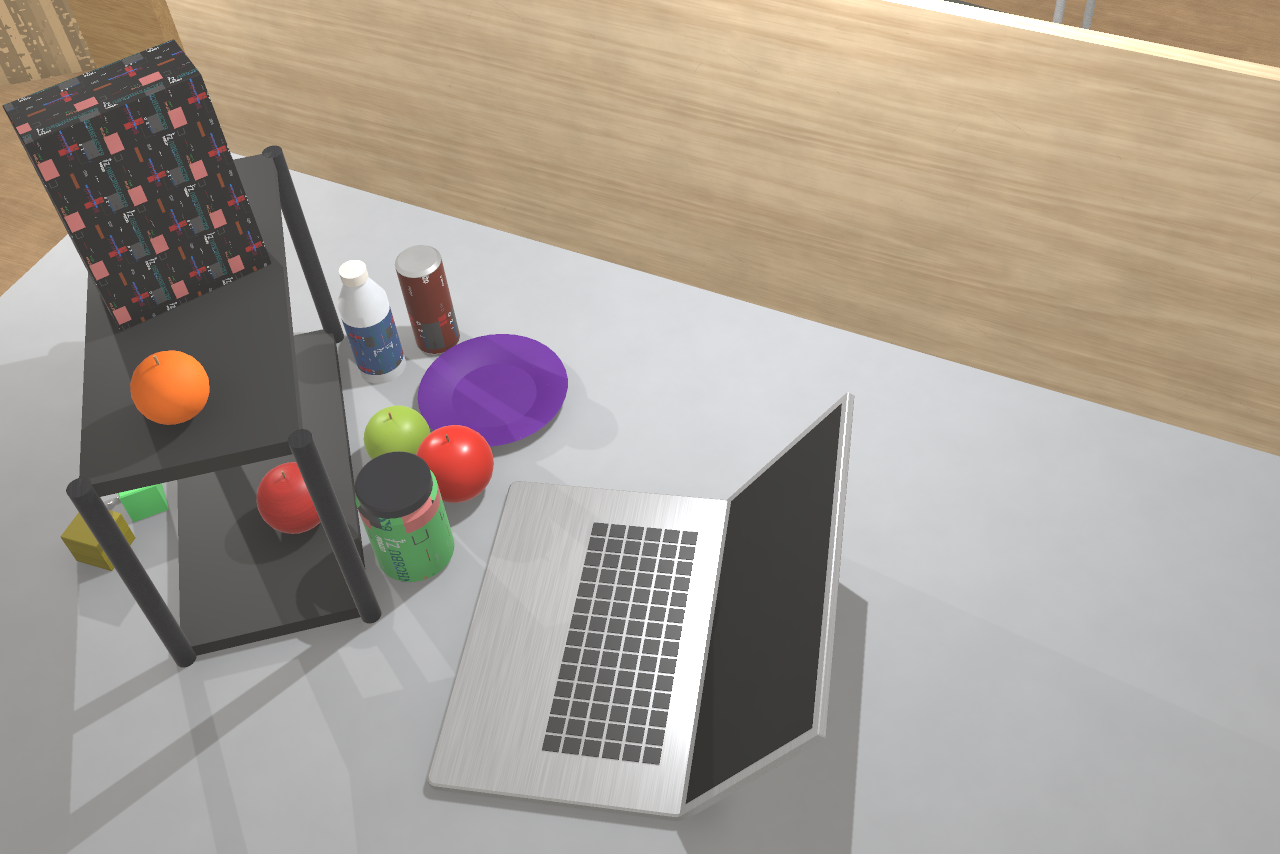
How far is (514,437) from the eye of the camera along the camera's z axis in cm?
150.2

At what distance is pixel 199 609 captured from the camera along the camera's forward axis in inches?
54.24

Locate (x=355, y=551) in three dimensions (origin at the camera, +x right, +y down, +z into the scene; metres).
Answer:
(-0.272, 0.119, 1.291)

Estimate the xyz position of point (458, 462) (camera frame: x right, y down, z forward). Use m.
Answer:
(-0.190, 0.037, 1.412)

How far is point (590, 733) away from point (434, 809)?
15.8cm

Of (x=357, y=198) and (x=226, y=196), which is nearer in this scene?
(x=226, y=196)

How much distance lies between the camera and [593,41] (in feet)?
5.114

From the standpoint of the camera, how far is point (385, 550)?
135.9cm

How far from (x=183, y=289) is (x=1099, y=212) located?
0.928 m

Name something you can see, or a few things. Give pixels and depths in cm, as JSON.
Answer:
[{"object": "can", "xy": [427, 298], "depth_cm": 153.8}, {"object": "plate", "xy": [494, 387], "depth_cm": 156.7}]

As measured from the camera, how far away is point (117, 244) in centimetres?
120.4

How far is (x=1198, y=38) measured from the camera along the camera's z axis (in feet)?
11.139

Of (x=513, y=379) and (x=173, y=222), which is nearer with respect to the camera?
(x=173, y=222)

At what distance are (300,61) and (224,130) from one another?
255mm

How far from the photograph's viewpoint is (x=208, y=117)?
1.175 meters

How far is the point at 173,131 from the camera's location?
1.165 meters

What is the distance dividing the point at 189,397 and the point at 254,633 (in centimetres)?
31.0

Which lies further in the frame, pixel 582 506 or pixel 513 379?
pixel 513 379
